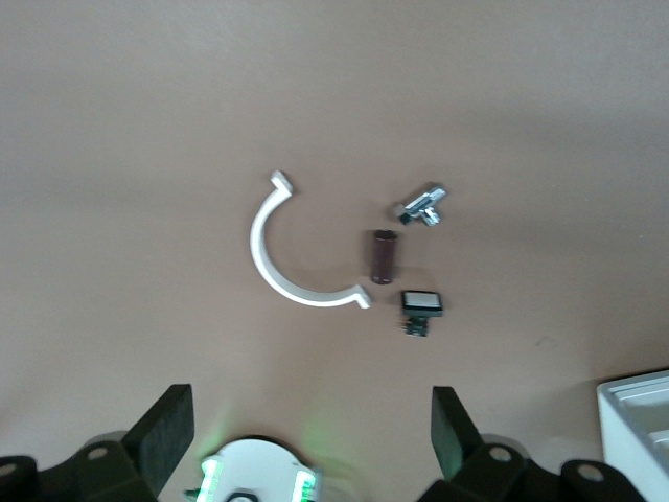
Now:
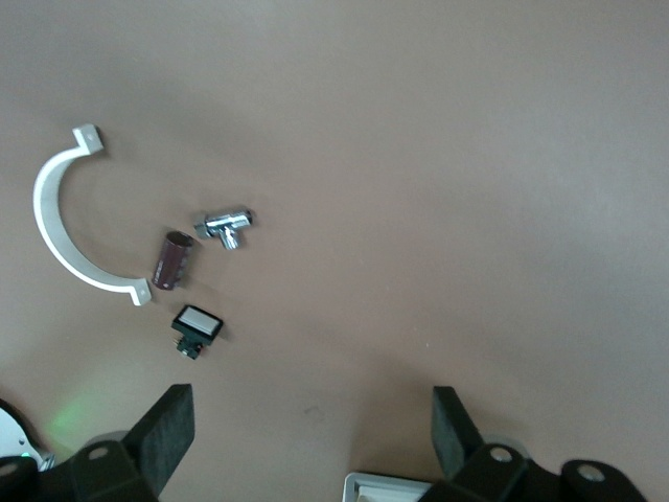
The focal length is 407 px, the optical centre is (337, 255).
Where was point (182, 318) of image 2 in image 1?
[408, 302]
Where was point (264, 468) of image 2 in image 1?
[512, 410]
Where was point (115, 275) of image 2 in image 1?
[332, 292]
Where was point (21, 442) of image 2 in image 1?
[294, 464]
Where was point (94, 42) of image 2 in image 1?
[261, 99]
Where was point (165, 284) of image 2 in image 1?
[385, 279]
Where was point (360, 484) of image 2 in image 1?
[614, 391]
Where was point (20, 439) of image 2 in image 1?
[292, 462]
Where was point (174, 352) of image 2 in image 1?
[403, 337]
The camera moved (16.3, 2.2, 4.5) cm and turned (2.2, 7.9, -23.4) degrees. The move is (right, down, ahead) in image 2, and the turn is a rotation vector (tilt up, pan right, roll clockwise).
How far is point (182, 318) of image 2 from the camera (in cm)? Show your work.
Match in image 1: (408, 302)
Lens distortion: small
Corrected for the turn = (408, 302) rotated by (-2.2, -7.9, 23.4) degrees = (326, 330)
Parallax in x = 326 - 182 = 144 px
Pixels from centre = 326 - 337 = -11 px
Depth = (focal length * move right - pixels from centre * move ahead) / parallax = (407 * 16.3 - (-11) * 4.5) / 144 = (6634.1 - (-49.5)) / 144 = 6683.6 / 144 = 46.4 cm
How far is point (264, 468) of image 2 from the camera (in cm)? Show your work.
Match in image 1: (512, 410)
Lens distortion: small
Corrected for the turn = (512, 410) rotated by (-2.2, -7.9, 23.4) degrees = (377, 467)
Parallax in x = 377 - 264 = 113 px
Pixels from centre = 377 - 337 = 40 px
Depth = (focal length * move right - pixels from centre * move ahead) / parallax = (407 * 16.3 - 40 * 4.5) / 113 = (6634.1 - 180) / 113 = 6454.1 / 113 = 57.1 cm
